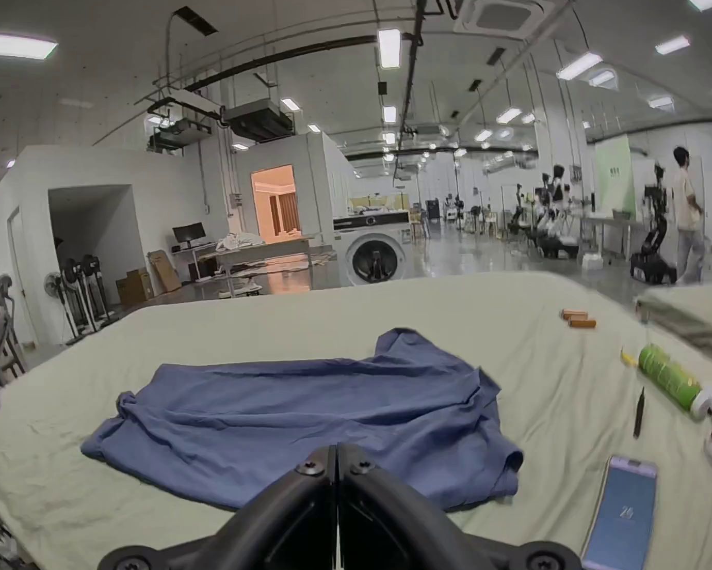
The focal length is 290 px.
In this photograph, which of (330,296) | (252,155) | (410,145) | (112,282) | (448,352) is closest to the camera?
(448,352)

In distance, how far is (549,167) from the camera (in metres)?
5.67

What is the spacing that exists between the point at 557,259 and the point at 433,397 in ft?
16.22

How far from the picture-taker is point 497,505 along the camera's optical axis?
0.700ft

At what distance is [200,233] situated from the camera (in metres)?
6.03

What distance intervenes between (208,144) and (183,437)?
766.9cm

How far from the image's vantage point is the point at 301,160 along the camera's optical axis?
6.83m

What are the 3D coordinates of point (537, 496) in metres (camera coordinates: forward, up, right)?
(0.209, -0.207, 0.191)

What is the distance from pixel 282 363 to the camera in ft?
1.73

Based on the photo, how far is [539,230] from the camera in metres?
4.78

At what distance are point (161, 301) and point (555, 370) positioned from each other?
5.47m

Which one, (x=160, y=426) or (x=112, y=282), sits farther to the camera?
(x=112, y=282)

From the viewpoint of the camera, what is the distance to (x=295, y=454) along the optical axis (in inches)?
12.70

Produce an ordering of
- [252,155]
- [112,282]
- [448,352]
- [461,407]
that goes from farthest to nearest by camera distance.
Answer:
1. [252,155]
2. [112,282]
3. [448,352]
4. [461,407]

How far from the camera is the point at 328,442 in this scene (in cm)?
33.6

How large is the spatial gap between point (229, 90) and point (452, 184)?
6482 millimetres

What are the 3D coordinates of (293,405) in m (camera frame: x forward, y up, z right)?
(0.422, -0.185, -0.097)

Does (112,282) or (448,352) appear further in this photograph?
(112,282)

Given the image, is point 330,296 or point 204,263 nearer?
point 330,296

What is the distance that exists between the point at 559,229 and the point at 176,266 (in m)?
7.47

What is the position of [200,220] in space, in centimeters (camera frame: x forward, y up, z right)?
(654.3, 169.4, -381.0)

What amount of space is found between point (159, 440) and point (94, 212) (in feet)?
23.31

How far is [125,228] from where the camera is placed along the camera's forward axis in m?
4.67
